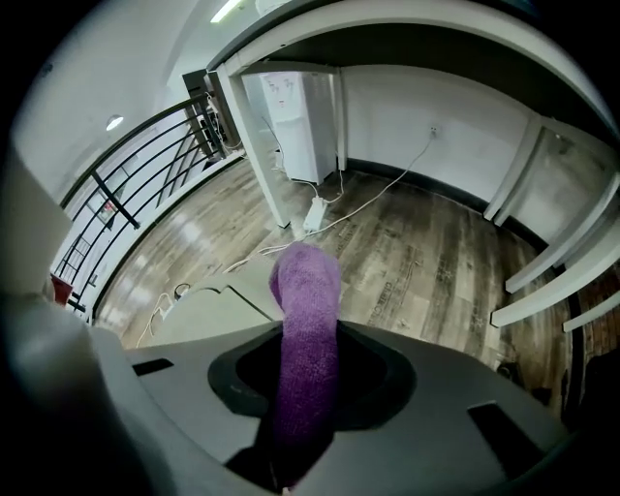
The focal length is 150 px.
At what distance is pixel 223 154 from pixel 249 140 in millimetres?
1849

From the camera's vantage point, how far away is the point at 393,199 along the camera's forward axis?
0.789m

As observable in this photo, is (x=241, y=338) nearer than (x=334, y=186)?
Yes

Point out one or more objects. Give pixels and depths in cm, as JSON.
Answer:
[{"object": "purple cloth", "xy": [309, 320], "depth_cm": 7.8}]

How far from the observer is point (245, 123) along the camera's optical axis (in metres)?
0.366

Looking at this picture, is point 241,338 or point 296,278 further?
point 296,278

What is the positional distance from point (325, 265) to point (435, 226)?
83.3 centimetres

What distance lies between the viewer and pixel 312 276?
3.86 inches

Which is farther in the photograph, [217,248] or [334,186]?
[334,186]

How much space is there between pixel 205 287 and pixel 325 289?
0.452 feet

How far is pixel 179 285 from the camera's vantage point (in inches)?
25.41

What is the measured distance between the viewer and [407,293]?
1.552ft

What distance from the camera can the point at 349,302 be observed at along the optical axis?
49.2cm

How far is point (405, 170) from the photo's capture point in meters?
0.824

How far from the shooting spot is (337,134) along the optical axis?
0.854 metres

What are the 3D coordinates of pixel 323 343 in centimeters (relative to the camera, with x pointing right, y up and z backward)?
(0.6, -5.2, -7.2)

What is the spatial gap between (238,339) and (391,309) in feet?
1.715

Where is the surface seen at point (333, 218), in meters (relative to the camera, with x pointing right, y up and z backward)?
(0.113, 0.162, -0.756)
